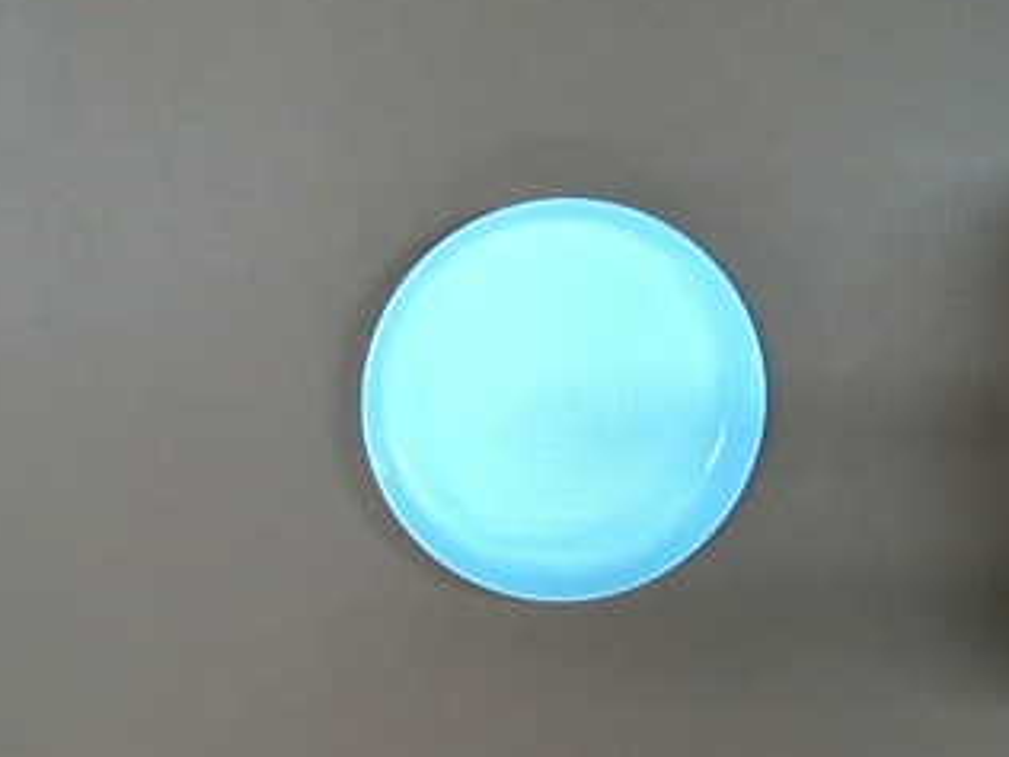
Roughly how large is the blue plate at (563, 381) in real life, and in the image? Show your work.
Actual size ≈ 18.6 cm
Opposite edges: (362, 399), (764, 399)
Apparent size = 764 − 362 = 402 px
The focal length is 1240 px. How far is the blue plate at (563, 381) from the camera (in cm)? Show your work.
Distance from the camera = focal length × actual size / apparent size = 1240 × 18.6 / 402 = 57.4 cm
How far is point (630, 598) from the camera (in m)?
0.602
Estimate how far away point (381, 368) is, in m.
0.573
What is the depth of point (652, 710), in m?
0.610
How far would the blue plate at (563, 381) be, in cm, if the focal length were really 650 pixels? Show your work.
Distance from the camera = focal length × actual size / apparent size = 650 × 18.6 / 402 = 30.1 cm
